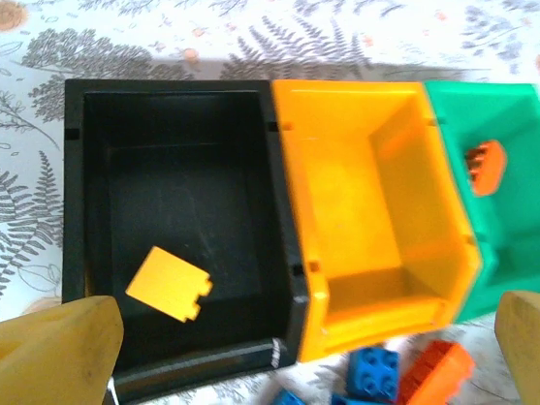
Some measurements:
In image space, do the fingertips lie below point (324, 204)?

yes

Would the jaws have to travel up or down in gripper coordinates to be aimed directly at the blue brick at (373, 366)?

down

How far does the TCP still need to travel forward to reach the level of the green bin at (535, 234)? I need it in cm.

approx. 20.5 centimetres

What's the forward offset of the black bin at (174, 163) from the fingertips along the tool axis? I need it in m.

approx. 0.192 metres

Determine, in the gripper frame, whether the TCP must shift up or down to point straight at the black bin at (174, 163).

down

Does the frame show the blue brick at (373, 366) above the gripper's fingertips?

no

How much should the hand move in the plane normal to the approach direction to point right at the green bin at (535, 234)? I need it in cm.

20.5 centimetres to the right, 12.2 centimetres down

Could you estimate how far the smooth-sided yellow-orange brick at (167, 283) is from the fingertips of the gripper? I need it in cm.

approx. 16.3 centimetres

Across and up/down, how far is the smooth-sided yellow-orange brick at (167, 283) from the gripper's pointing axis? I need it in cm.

8.4 centimetres to the left, 8.9 centimetres down

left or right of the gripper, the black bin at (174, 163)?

left

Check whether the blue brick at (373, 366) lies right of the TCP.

yes

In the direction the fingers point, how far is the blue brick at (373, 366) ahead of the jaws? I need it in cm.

approx. 10.8 centimetres

